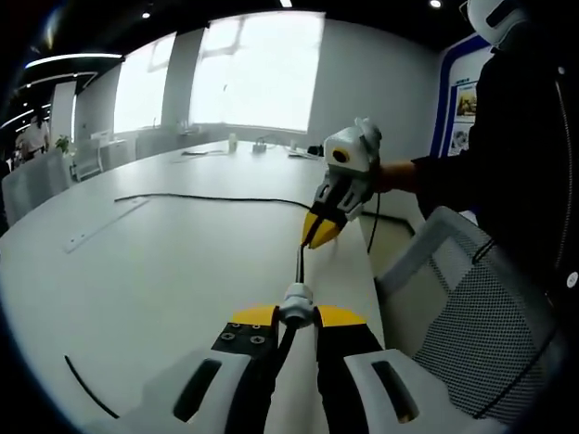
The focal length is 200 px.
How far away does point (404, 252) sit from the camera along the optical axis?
270 millimetres

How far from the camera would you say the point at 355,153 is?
0.795ft

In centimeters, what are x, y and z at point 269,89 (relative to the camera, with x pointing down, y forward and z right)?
(-159.7, 208.1, -26.1)

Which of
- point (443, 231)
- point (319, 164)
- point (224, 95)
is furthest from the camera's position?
point (224, 95)

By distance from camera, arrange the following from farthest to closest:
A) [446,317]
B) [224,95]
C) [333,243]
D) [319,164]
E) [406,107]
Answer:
1. [224,95]
2. [406,107]
3. [319,164]
4. [333,243]
5. [446,317]

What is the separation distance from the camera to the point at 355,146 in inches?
9.35

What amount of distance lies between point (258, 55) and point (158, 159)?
202.6 centimetres

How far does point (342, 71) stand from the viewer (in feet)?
5.83

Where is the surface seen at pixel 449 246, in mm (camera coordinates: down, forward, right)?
(40, 200, 217)

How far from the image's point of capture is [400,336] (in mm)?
195

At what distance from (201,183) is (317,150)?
3.723 ft

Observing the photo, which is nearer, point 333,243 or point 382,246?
point 333,243

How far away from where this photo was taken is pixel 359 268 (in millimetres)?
321

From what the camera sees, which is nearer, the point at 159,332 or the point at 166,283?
the point at 159,332

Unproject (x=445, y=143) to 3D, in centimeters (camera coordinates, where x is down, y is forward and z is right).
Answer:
(-84.8, 159.0, 177.0)

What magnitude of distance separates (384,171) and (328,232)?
0.484 feet

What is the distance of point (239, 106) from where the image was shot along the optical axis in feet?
7.33

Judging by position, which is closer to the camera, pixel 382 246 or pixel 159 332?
pixel 159 332

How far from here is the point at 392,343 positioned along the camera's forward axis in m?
0.20

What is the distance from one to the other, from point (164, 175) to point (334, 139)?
70.0cm

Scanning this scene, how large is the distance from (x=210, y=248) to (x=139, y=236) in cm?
16.3

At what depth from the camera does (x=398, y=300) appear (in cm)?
24.6

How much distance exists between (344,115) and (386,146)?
0.62m
